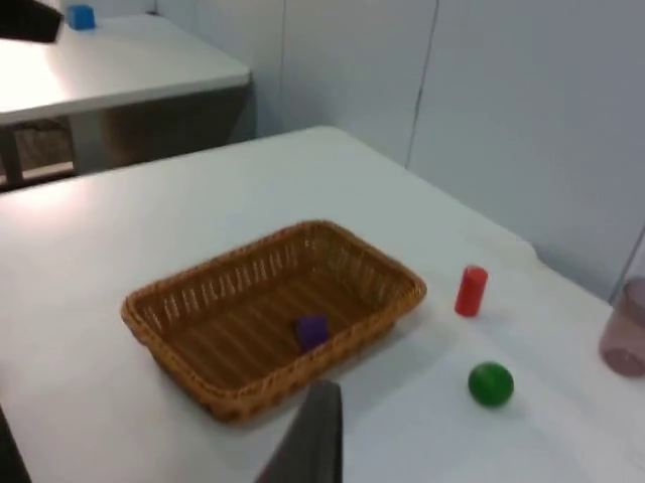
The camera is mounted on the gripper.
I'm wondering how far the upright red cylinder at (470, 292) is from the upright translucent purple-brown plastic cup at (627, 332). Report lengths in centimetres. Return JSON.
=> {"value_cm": 16.9}
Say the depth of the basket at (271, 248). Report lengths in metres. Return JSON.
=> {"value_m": 0.743}
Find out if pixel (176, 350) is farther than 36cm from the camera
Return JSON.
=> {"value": true}
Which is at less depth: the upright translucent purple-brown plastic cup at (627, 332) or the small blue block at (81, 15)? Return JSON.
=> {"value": "upright translucent purple-brown plastic cup"}
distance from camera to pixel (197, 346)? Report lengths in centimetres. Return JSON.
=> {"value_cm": 65.8}
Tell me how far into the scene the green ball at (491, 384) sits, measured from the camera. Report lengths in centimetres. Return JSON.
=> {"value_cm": 61.0}
